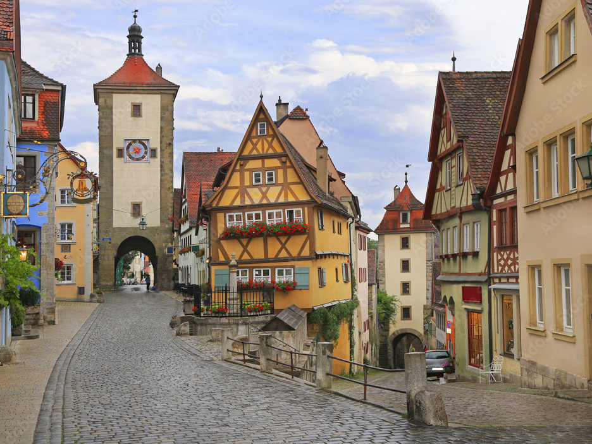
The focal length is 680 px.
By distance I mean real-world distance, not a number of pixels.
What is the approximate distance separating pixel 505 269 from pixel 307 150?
70.5ft

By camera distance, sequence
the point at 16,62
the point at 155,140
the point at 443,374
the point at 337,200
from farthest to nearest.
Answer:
1. the point at 155,140
2. the point at 337,200
3. the point at 443,374
4. the point at 16,62

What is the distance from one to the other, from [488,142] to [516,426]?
15549 millimetres

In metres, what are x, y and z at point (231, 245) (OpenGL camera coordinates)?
(-2.87, -1.05, -30.23)

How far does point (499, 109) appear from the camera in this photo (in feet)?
81.0

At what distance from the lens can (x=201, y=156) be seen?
55031 mm

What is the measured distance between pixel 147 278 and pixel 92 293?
57.0ft

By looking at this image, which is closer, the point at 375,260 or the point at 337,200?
the point at 337,200

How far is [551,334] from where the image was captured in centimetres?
1491

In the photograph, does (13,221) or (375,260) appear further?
(375,260)

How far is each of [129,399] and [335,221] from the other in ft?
72.6

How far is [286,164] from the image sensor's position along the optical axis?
1180 inches

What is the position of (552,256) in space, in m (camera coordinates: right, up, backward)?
(5.54, -0.74, -14.73)

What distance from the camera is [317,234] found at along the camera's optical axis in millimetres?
30094

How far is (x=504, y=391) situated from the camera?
15.1m

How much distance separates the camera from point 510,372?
2027cm

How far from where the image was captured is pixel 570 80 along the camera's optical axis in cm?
1402

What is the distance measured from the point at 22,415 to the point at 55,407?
86 cm

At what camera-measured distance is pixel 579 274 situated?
43.9 feet

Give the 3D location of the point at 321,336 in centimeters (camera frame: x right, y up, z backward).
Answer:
(113, -505, -3019)

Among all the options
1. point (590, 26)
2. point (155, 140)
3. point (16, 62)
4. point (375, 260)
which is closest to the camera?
point (590, 26)

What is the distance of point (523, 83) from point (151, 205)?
1676 inches

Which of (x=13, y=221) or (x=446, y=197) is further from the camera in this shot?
(x=446, y=197)
